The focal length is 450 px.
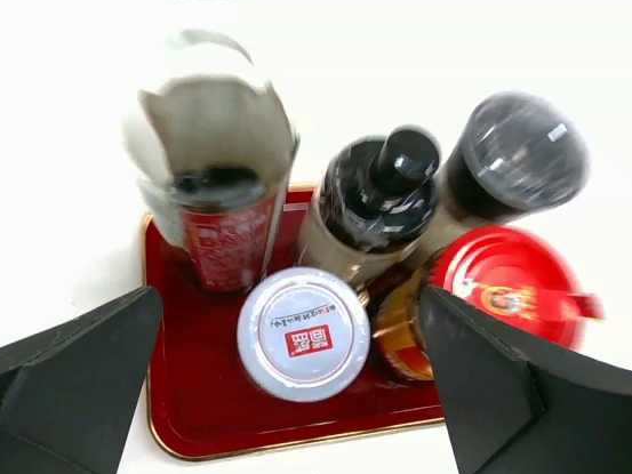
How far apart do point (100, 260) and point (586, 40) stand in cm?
49.5

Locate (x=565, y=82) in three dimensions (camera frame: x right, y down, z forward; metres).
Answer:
(0.236, -0.146, 0.430)

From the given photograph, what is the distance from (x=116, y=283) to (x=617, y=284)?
38.5 centimetres

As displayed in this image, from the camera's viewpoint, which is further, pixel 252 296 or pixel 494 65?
pixel 494 65

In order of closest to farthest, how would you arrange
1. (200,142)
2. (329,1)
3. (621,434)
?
(621,434)
(200,142)
(329,1)

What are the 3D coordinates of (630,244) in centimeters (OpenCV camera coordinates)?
(26.5, 0.7, 38.0)

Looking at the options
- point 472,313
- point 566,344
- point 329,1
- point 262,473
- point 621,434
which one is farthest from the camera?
point 329,1

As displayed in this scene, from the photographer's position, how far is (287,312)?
209 millimetres

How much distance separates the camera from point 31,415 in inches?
3.13

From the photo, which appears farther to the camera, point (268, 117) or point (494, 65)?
point (494, 65)

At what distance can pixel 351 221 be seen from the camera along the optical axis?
21.6 centimetres

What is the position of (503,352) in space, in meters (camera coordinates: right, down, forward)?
(0.037, 0.023, 0.089)

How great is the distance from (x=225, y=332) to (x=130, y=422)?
16.9 cm

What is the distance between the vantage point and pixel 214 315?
295 mm

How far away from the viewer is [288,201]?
13.00 inches

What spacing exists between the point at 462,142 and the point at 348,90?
184 mm

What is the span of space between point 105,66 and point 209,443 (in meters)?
0.290

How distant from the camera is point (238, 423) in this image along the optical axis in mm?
275

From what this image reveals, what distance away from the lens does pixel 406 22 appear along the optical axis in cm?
41.9

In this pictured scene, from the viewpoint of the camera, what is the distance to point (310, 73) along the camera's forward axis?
1.245 ft

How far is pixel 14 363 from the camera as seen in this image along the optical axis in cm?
8.1

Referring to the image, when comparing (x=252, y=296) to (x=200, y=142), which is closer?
(x=200, y=142)

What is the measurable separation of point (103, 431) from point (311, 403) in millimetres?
196
